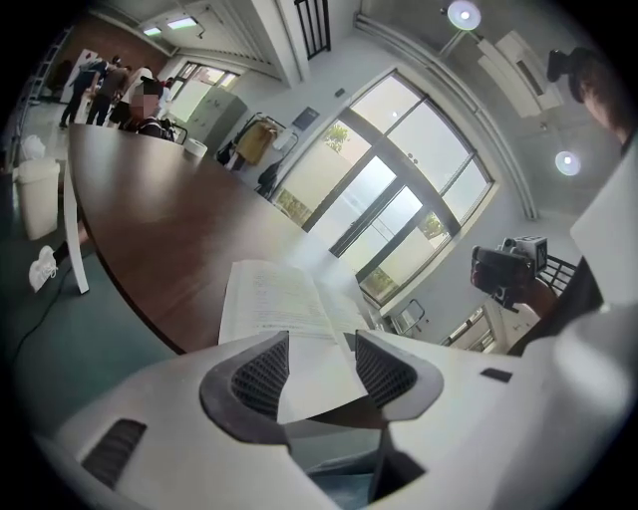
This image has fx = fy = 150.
Quick one: how much further out is the point at <246, 134> than the point at <327, 296>? [feet] Answer: approximately 5.0 ft
Compute the depth of the point at <398, 282> in camera coordinates. [feet] Answer: approximately 10.7 ft
Estimate depth: the point at <235, 169>. [feet] Answer: approximately 7.6 ft
Depth reading at the point at <254, 310>? [feet] Answer: approximately 0.7 ft
Of the two, the point at <181, 272> and the point at <330, 199>, which is closest to the camera? Answer: the point at <181, 272>
How far does the point at <398, 282> sit from the point at <254, 310>? [feet] Answer: approximately 11.8 ft
